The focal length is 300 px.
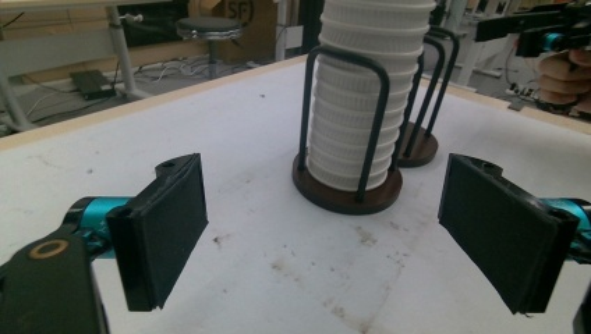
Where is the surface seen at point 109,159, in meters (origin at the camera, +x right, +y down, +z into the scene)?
(-0.191, -0.008, 0.308)

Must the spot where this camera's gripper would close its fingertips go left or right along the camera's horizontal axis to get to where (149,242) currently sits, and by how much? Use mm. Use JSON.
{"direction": "left", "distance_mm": 42}

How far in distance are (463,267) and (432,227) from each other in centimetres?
4.2

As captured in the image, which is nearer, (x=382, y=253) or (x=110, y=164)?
(x=382, y=253)

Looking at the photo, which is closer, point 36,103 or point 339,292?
point 339,292

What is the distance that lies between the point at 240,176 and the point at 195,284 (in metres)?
0.122

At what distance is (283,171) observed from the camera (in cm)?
31.1

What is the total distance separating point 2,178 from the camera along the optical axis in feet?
0.895

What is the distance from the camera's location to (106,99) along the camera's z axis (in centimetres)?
192.6

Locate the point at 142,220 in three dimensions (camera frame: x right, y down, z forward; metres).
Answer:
(-0.033, 0.012, 0.065)

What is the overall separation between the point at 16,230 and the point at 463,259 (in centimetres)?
34.2

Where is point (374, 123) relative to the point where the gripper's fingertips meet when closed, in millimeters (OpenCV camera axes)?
(47, -39, 103)

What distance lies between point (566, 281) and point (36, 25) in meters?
2.241

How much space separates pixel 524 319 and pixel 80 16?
7.297ft

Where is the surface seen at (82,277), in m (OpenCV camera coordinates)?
(-0.037, 0.020, 0.053)

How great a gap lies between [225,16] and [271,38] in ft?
1.465

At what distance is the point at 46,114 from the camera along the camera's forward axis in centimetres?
172.9

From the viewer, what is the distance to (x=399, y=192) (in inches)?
11.07

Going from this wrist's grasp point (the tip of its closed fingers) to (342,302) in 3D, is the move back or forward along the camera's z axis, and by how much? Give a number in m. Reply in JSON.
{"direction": "forward", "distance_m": 0.084}

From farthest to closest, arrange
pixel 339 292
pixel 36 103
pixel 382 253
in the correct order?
pixel 36 103, pixel 382 253, pixel 339 292

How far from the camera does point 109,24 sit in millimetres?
1635

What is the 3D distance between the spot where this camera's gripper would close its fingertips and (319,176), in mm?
163

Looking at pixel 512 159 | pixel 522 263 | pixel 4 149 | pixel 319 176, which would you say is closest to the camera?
pixel 522 263

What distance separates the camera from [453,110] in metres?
0.482

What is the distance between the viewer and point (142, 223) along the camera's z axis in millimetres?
65

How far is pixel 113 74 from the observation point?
222.5 cm

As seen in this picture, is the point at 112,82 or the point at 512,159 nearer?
the point at 512,159
